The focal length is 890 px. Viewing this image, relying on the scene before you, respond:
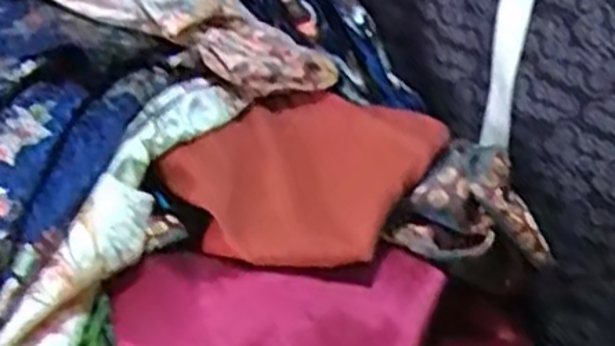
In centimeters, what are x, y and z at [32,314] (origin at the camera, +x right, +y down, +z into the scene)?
(-17.5, 9.0, 56.3)

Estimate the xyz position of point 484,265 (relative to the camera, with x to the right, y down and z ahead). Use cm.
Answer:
(15.2, 7.9, 76.4)

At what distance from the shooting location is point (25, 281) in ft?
1.864

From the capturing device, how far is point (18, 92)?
2.046 feet

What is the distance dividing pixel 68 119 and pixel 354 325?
253 millimetres

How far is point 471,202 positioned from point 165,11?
304 millimetres

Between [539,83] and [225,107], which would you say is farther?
[539,83]

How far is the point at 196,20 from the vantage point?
749 mm

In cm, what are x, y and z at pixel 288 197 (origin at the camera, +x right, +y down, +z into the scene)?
(-1.5, 1.9, 70.3)

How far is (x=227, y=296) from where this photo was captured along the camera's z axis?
2.086ft

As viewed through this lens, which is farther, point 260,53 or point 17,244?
point 260,53

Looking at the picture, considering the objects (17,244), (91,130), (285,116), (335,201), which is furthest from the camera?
(285,116)

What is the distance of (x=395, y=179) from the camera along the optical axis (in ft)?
2.394

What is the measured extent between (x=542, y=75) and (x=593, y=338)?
0.258 m

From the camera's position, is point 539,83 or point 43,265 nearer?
point 43,265

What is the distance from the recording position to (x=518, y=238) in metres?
0.758

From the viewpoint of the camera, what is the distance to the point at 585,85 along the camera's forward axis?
80.3 cm

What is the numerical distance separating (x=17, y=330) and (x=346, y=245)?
0.252 m

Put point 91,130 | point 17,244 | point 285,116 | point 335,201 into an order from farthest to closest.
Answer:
point 285,116 > point 335,201 > point 91,130 > point 17,244

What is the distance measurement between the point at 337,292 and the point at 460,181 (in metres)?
0.166

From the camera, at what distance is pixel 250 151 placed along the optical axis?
73.0cm

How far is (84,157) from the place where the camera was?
2.055ft

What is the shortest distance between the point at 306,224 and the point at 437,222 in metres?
0.126
